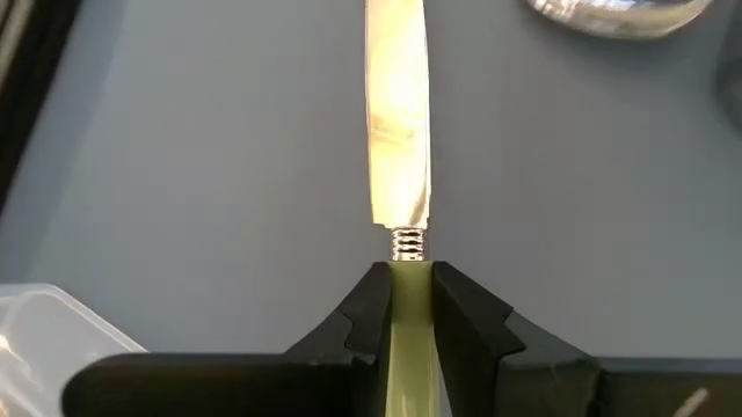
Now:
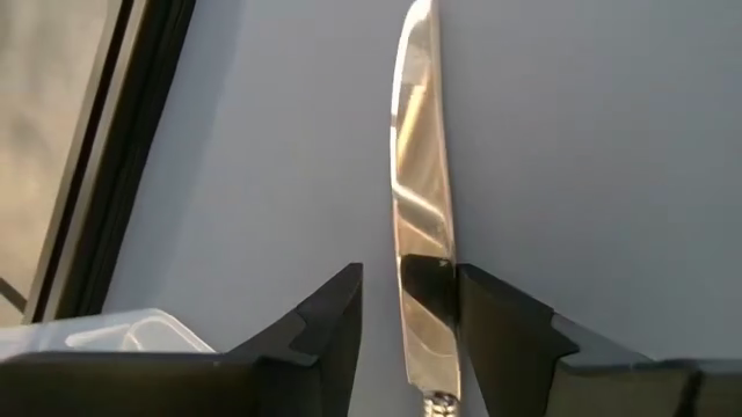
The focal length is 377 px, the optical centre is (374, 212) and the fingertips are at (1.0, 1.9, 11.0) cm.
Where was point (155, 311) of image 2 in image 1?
[45, 284]
